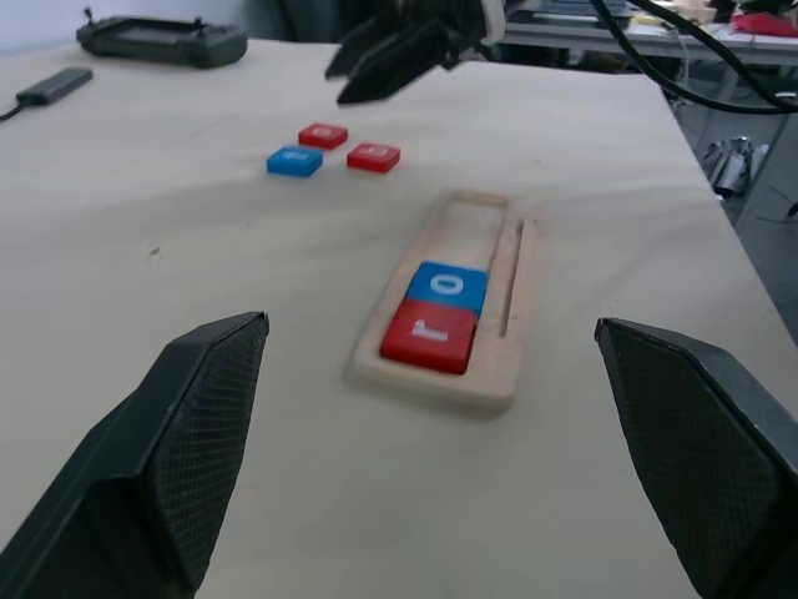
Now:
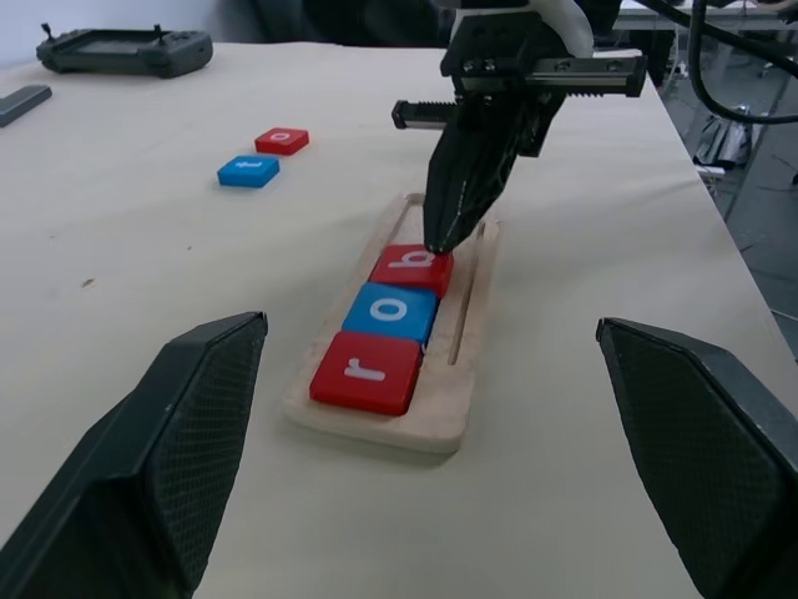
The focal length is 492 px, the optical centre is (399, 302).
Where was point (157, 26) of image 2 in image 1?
[198, 20]
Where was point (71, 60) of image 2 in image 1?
[111, 45]
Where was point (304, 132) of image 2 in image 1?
[344, 130]
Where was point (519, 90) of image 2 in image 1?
moved
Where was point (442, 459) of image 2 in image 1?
[496, 414]
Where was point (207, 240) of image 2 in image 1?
[262, 218]
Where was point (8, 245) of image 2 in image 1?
[74, 211]
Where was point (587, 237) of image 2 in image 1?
[614, 239]
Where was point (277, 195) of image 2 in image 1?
[323, 183]
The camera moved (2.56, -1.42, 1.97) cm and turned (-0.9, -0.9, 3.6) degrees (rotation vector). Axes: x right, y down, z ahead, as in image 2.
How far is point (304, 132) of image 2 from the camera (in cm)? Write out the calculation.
Match in image 1: (344, 130)
Lens distortion: small
Corrected for the turn = (344, 130) rotated by (0.9, 0.9, -3.6) degrees = (341, 125)
Shift in x = 341 - 304 = 37 px
Pixels from centre = 341 - 399 = -58 px
Depth = (focal length × move right - pixels from centre × move ahead) / shift = (492 × 2.56 - (-58) × 1.97) / 37 = (1259.52 - (-114.26)) / 37 = 1373.78 / 37 = 37.1 cm
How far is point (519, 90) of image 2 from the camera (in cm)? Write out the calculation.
Match in image 1: it moved, so can't triangulate
Depth by eye ≈ 19.9 cm
